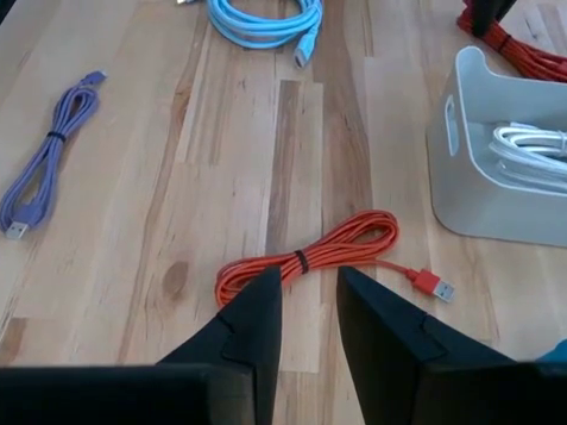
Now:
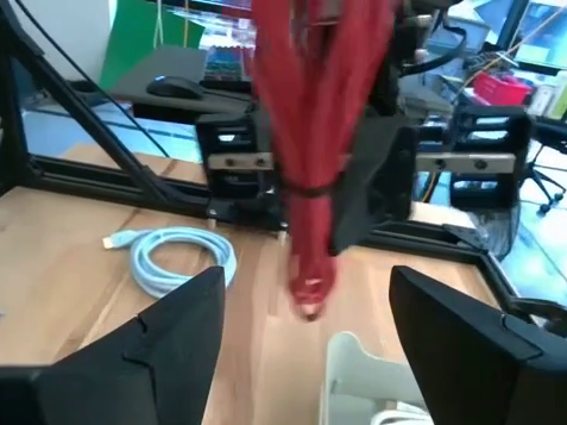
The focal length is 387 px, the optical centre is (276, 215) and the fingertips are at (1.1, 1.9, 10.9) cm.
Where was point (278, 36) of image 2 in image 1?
out of view
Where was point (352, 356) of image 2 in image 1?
[474, 76]
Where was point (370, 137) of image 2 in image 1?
out of view
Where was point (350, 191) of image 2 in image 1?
out of view
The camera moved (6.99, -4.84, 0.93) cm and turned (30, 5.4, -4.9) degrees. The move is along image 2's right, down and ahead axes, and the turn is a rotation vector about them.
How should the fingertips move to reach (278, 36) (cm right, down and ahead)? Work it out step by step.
Match in image 1: out of view, so can't triangulate
Estimated depth ≈ 10.5 cm
Right of the camera = (x - centre x) * depth / focal length = (278 - 276) * 10.5 / 387 = 0.1 cm
Down from the camera = (y - centre y) * depth / focal length = (36 - 215) * 10.5 / 387 = -4.9 cm
Offset = (right, down, depth) - fingertips = (0.1, -4.9, 10.5) - (1.1, 1.9, 10.9) = (-1.0, -6.8, -0.4) cm
Between the fingers? no
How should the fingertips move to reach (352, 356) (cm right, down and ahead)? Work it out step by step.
Match in image 1: (474, 76)
Lens distortion: small
Corrected for the turn = (474, 76) rotated by (-30, -5.4, 4.9) degrees = (426, 301)
Shift in x = 426 - 352 = 74 px
Pixels from centre = 426 - 276 = 150 px
Depth = (focal length * move right - pixels from centre * move ahead) / shift = (387 * 6.99 - 150 * 0.93) / 74 = (2705.13 - 139.5) / 74 = 2565.63 / 74 = 34.7 cm
Right of the camera ≈ 6.8 cm
Down from the camera ≈ 12.8 cm
Offset = (right, down, depth) - fingertips = (6.8, 12.8, 34.7) - (1.1, 1.9, 10.9) = (5.7, 10.9, 23.8) cm
Between the fingers? no
